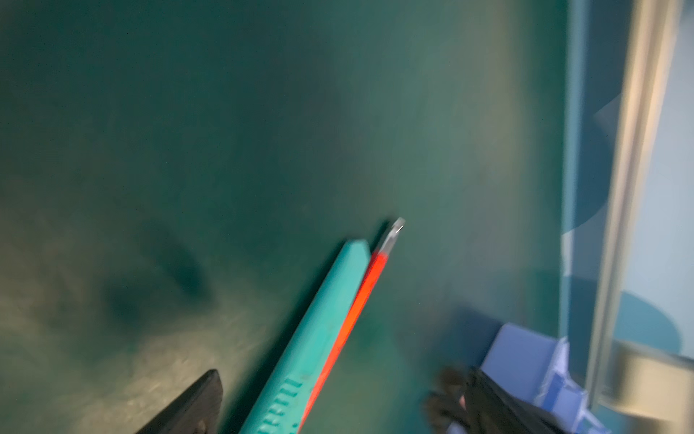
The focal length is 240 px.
The camera depth at the point at (345, 241) is 161 mm.
The image puts the point at (90, 279) at a depth of 91 mm.
In this image, the depth of the point at (123, 130) is roughly 89 mm.
From the lens, the point at (337, 80) is about 138 mm away.
The direct distance between the point at (338, 132) and the point at (345, 241) works out to 63 mm.
In the real scene, the point at (164, 372) and the point at (123, 130) are separated by 97 mm, point to point.
Measured point to point, the point at (71, 385) and the point at (337, 80) are 175 mm apart.
